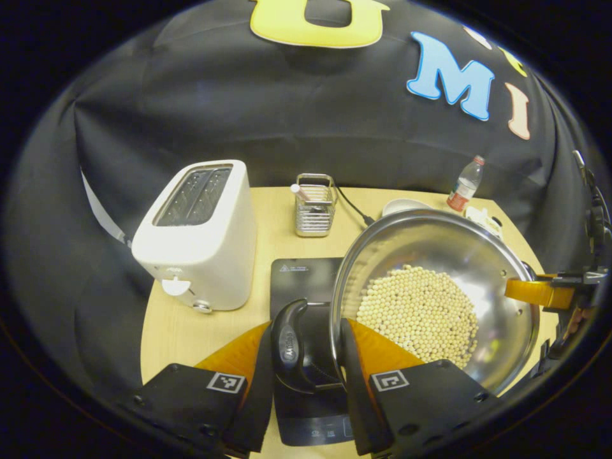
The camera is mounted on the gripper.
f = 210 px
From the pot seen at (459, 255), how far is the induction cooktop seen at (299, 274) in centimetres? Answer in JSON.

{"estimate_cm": 24.1}

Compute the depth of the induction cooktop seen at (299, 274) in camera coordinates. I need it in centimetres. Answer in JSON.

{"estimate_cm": 31.1}

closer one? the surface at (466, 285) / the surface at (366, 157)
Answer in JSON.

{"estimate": "surface at (466, 285)"}

